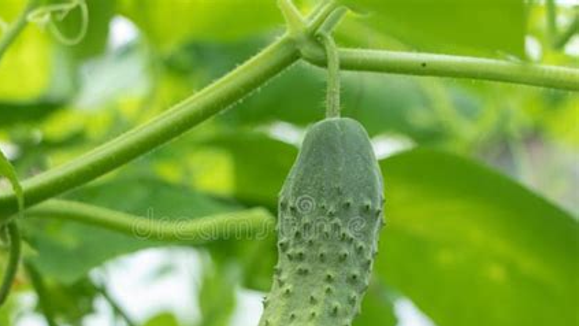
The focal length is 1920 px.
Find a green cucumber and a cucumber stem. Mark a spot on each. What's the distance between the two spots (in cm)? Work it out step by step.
Green cucumber: pixel (319, 258), depth ≈ 65.5 cm
Cucumber stem: pixel (331, 76), depth ≈ 65.8 cm
Offset across the image ≈ 6.3 cm
Depth offset = 65.8 − 65.5 = 0.3 cm
Distance = √(offset across the image² + depth offset²) = √(6.3² + 0.3²) = 6.3 cm
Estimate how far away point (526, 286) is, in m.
0.97
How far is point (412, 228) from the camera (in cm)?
97.5
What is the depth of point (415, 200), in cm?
94.5
